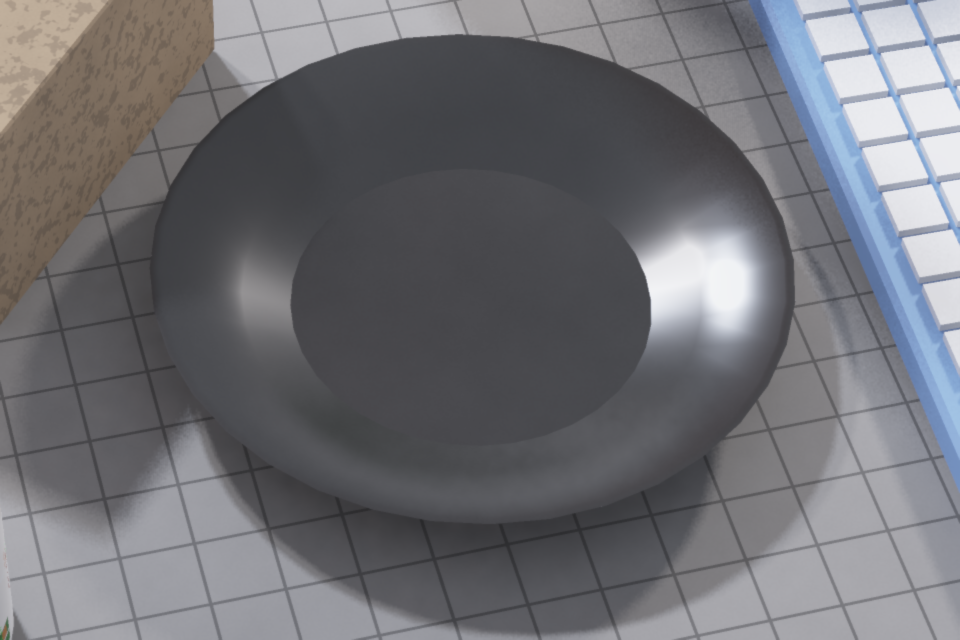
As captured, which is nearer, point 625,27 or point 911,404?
point 911,404

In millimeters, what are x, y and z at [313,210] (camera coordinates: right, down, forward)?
(-51, -34, 1015)

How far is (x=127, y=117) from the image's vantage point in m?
1.019

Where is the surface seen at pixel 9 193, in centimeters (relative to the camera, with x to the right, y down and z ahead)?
(-13.6, -3.7, 95.8)

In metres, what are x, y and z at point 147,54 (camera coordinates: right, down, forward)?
(-0.102, -0.081, 1.015)

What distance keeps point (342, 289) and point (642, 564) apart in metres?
0.131

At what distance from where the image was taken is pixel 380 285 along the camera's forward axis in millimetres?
999

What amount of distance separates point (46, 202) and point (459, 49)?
0.472 ft

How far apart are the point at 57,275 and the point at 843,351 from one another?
0.239 m

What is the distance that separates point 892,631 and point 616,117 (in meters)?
0.196

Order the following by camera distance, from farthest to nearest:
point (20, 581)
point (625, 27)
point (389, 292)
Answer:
point (625, 27)
point (389, 292)
point (20, 581)

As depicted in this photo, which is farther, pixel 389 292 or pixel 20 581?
pixel 389 292

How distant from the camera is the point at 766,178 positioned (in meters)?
1.039

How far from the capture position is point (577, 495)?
931mm

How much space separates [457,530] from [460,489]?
0.61 inches

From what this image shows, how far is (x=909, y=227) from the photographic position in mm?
1005

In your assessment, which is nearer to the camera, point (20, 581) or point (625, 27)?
point (20, 581)

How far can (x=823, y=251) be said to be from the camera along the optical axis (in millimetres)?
1020

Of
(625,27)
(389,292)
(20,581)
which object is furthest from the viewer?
(625,27)

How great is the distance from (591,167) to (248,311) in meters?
0.121

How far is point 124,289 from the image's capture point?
0.999 metres

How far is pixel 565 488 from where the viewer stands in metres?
0.936

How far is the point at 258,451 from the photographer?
0.934m
